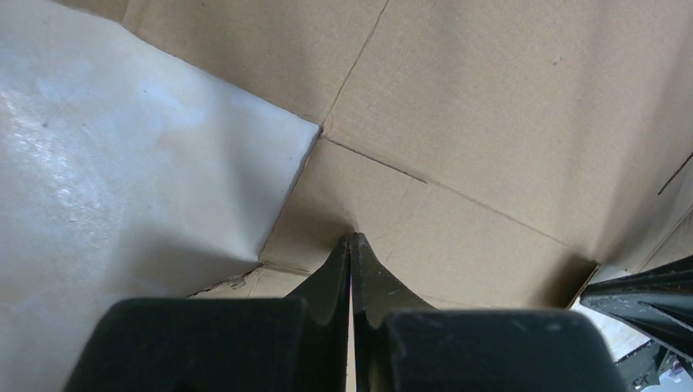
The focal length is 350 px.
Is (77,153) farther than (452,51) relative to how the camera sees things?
No

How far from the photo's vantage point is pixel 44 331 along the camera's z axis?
11.9 centimetres

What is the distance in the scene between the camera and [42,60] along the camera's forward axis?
3.47 inches

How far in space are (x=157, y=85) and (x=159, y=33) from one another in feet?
0.047

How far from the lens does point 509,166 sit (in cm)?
17.6

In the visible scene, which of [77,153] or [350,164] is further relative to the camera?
[350,164]

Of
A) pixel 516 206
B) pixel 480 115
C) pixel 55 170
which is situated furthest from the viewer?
pixel 516 206

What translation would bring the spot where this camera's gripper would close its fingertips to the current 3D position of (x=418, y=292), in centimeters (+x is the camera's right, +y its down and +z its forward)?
(3.6, 3.4, 4.4)

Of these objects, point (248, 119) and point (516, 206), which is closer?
point (248, 119)

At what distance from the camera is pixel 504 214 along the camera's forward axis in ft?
0.628

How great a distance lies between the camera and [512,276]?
223mm

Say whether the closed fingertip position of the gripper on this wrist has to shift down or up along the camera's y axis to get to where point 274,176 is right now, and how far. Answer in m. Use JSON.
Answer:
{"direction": "up", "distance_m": 0.026}

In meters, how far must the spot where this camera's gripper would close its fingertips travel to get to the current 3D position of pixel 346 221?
0.009

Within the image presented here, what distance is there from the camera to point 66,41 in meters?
0.088

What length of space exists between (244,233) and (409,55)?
0.090 meters

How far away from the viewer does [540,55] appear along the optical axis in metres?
0.152

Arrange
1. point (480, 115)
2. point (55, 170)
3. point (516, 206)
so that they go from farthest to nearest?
point (516, 206)
point (480, 115)
point (55, 170)

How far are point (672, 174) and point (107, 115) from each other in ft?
1.088

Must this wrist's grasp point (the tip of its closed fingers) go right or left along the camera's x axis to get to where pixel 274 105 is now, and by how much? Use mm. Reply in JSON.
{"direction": "left", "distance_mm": 26}

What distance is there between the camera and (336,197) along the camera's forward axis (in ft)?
0.468

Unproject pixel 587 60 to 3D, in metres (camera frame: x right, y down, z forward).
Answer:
(0.111, -0.064, 0.165)

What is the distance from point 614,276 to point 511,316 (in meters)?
0.326

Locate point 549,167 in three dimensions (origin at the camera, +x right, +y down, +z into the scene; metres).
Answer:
(0.106, -0.016, 0.189)

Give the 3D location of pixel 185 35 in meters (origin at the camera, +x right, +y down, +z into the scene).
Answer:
(-0.047, -0.045, 0.098)

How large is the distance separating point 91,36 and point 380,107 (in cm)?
8.9

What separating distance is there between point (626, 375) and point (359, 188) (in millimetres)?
480

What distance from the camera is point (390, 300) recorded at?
0.270 ft
